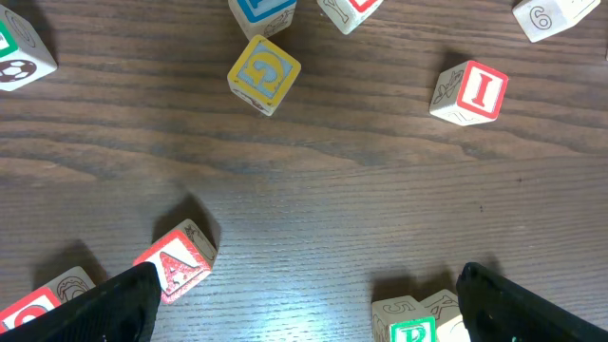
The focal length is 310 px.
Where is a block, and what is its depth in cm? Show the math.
Pixel: (471, 85)
Edge pixels: (437, 83), (501, 104)
Apparent span = √((501 − 437)² + (104 − 83)²) = 67 px
True span ≈ 4.2 cm
Distance = focal length × true span / apparent span = 310 × 4.2 / 67 = 19.4 cm
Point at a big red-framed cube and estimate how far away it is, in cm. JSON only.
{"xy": [41, 300], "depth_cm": 15.1}
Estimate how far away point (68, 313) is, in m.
0.07
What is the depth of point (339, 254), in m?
0.21
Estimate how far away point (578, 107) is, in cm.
23.7
